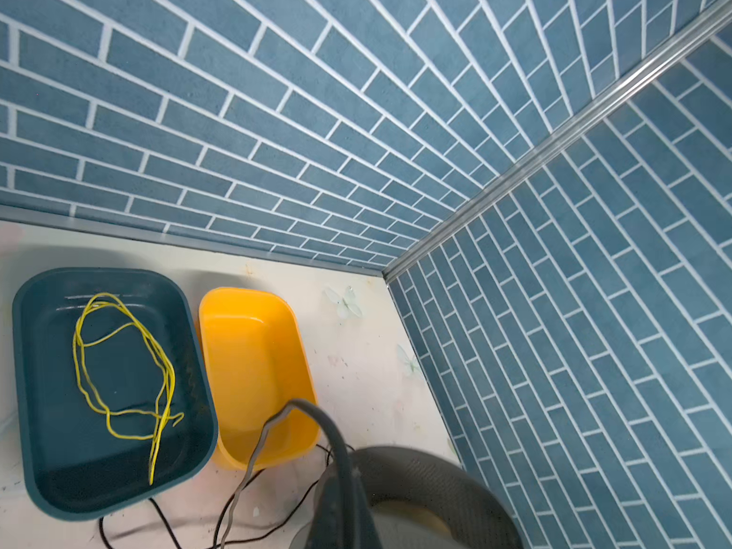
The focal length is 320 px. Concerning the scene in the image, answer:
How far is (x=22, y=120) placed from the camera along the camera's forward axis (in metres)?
0.330

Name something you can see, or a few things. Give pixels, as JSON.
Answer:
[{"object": "loose yellow-green wire", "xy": [169, 387]}]

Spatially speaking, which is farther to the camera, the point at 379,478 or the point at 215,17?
the point at 215,17

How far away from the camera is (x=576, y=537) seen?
66.4 cm

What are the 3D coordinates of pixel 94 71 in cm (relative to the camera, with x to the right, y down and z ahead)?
(-28.3, -19.6, 32.6)

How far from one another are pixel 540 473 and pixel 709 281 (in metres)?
0.464

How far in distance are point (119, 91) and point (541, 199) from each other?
80.0 centimetres

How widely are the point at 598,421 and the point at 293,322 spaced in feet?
2.112

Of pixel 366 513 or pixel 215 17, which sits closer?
pixel 366 513

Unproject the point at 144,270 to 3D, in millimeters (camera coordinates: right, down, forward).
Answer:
(-287, -4, 390)

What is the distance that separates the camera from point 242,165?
492 mm

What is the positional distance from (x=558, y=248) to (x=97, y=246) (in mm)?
867

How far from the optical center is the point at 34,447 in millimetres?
252

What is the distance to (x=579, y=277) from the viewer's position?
2.356 feet

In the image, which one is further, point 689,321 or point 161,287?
point 689,321

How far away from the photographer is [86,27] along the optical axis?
30.0cm

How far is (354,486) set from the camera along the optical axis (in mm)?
81

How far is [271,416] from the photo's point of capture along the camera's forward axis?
0.470 metres
